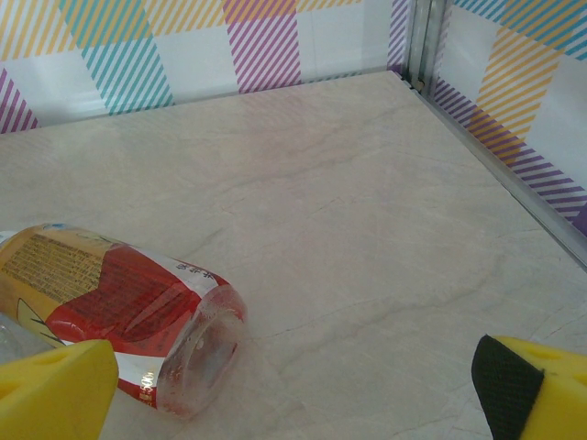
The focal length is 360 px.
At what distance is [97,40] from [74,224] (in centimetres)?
23.9

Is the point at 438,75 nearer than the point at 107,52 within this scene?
No

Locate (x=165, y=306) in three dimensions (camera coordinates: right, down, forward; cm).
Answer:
(-5.8, 4.0, 16.9)

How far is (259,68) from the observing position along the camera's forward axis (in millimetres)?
476

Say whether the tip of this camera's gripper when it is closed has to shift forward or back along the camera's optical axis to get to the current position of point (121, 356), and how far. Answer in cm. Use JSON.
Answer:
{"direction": "forward", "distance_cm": 6.2}

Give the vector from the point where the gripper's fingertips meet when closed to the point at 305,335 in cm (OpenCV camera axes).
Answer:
(0.9, 3.5, 12.8)

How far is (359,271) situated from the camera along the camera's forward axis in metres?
0.252

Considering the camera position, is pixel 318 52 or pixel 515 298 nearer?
pixel 515 298

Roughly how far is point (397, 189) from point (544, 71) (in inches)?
7.09

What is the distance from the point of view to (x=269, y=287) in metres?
0.249

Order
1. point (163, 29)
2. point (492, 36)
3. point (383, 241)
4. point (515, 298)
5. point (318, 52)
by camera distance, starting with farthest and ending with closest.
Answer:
point (318, 52), point (163, 29), point (492, 36), point (383, 241), point (515, 298)

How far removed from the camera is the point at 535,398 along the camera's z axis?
0.234ft

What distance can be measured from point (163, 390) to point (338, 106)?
357 millimetres

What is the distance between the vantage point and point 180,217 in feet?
1.013

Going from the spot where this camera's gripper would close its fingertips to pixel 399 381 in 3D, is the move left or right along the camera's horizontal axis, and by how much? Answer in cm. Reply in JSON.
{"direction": "right", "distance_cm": 5.9}

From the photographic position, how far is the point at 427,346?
0.688ft

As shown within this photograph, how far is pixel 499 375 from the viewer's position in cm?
8.3

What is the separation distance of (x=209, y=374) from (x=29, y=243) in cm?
12.9

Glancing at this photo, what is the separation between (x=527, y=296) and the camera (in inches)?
8.94

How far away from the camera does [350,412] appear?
0.615 ft

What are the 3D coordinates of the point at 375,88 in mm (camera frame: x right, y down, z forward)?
(108, -166, 450)

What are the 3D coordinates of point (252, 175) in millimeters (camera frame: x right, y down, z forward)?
(-35, -43, 342)

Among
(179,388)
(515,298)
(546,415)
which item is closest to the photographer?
(546,415)

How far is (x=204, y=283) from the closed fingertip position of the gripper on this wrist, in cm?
9.4

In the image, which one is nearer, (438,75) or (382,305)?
(382,305)

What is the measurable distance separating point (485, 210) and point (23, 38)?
0.509 m

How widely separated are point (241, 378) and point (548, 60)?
37.1 centimetres
